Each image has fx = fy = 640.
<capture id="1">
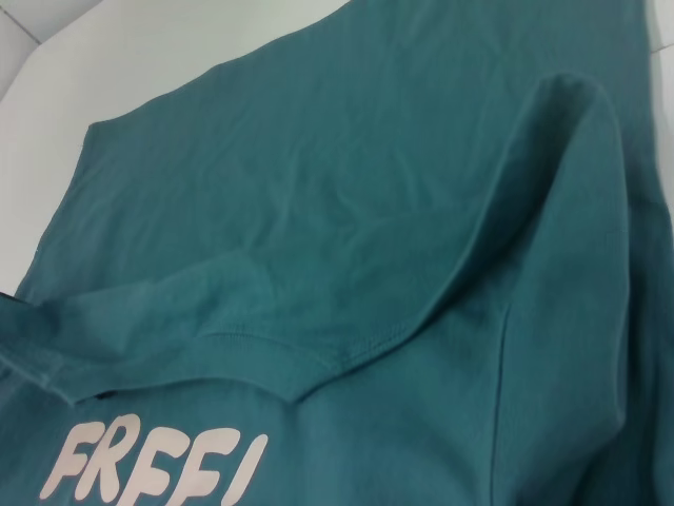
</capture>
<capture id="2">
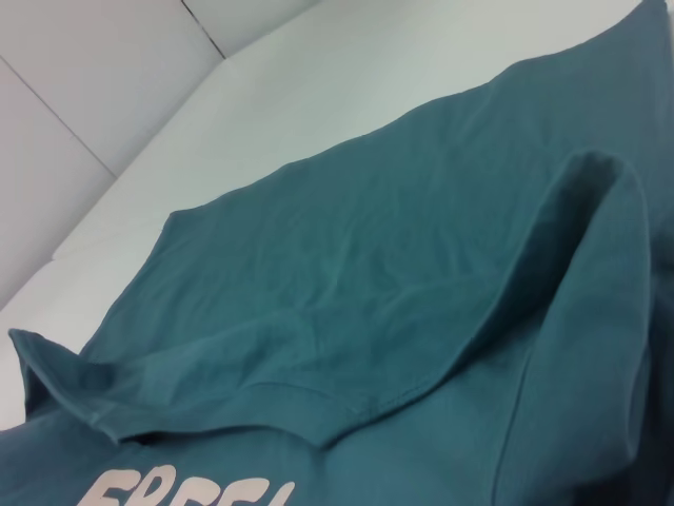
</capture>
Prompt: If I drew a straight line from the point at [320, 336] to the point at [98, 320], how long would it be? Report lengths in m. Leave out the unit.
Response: 0.373

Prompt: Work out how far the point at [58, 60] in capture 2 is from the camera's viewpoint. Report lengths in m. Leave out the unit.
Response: 1.078

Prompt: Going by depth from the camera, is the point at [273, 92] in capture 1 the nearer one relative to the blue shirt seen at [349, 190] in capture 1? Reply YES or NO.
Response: NO.

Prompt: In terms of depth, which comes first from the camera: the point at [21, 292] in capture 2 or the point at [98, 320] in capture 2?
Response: point at [98, 320] in capture 2

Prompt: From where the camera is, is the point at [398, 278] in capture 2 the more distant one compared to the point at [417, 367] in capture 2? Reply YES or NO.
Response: YES.

